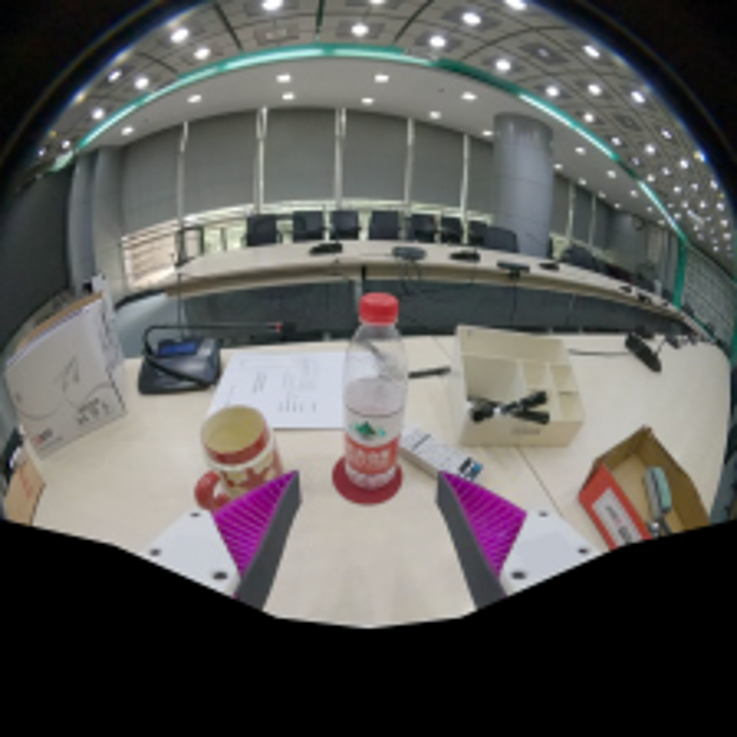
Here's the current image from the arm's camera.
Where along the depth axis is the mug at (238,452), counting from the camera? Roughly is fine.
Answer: 0.26 metres
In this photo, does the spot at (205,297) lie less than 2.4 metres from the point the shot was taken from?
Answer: yes
